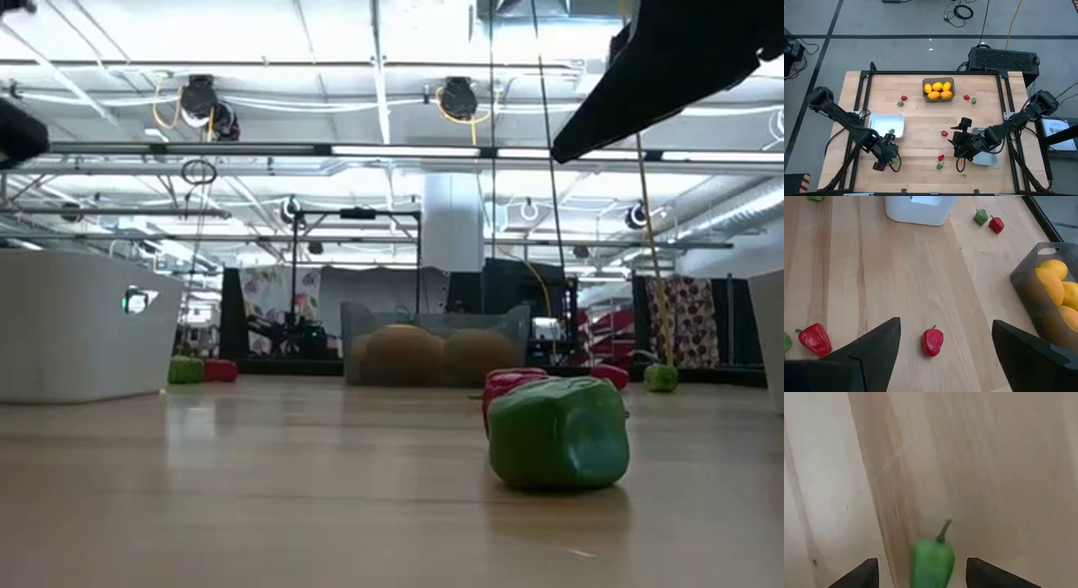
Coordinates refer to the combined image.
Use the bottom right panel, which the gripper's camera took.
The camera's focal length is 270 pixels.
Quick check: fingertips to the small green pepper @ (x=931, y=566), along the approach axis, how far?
3.0 centimeters
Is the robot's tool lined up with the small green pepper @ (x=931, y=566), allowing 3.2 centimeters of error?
yes
